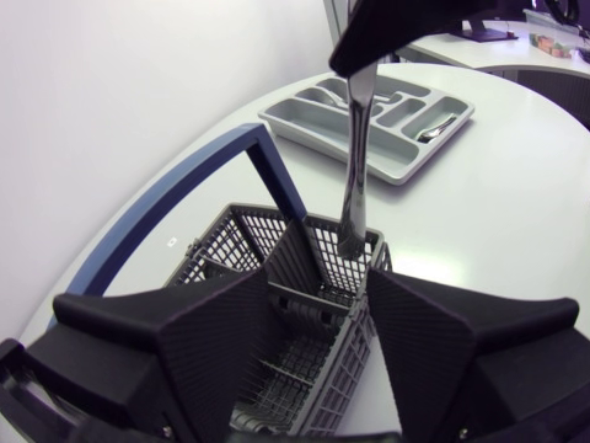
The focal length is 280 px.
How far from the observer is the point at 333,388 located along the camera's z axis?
149mm

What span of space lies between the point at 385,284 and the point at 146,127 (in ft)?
2.298

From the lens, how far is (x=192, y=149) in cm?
66.2

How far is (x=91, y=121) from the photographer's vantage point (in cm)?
47.8

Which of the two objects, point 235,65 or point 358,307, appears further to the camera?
point 235,65

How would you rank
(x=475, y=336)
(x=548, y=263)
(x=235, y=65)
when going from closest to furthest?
(x=475, y=336) < (x=548, y=263) < (x=235, y=65)

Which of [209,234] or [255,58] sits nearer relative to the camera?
[209,234]

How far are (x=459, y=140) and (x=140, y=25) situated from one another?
2.475 ft

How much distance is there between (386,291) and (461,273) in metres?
0.240

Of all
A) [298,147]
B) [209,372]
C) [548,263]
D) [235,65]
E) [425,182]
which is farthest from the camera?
[235,65]

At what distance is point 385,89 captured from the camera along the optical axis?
57.5cm

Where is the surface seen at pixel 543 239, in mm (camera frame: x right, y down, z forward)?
(307, 30, 244)

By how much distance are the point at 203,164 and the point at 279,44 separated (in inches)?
37.04

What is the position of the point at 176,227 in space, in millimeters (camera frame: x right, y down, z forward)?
(-209, 12, 461)

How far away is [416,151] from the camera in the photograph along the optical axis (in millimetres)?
383

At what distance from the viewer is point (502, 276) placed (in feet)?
0.792

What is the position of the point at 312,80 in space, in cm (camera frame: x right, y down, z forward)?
(5.1, -44.1, 79.5)

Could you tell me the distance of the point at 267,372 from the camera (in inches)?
8.84

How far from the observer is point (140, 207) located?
4.29 inches

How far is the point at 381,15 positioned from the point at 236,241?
0.221 m

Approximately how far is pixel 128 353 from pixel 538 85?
2.386m

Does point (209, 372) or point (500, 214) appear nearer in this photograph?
point (209, 372)

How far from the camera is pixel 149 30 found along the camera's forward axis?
1.643ft
